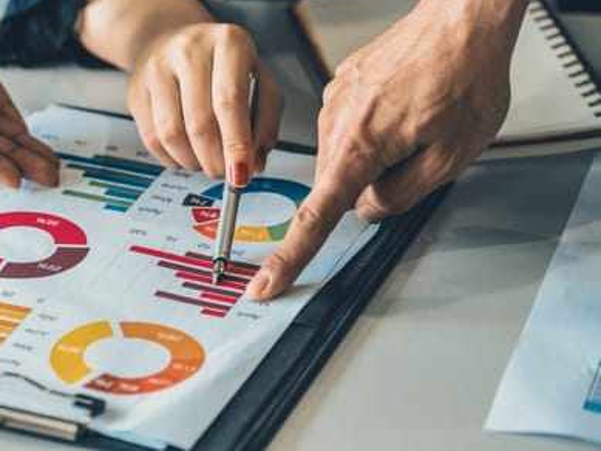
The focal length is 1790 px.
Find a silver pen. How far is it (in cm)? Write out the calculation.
Location: (230, 203)
Opposite edges: (215, 283), (255, 74)
Apparent size = √((255 − 215)² + (283 − 74)²) = 213 px
True size ≈ 12.2 cm
Distance from the camera = focal length × true size / apparent size = 1790 × 12.2 / 213 = 102.5 cm
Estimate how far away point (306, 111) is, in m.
1.218
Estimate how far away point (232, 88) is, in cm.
107.8
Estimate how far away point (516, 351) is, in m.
0.963
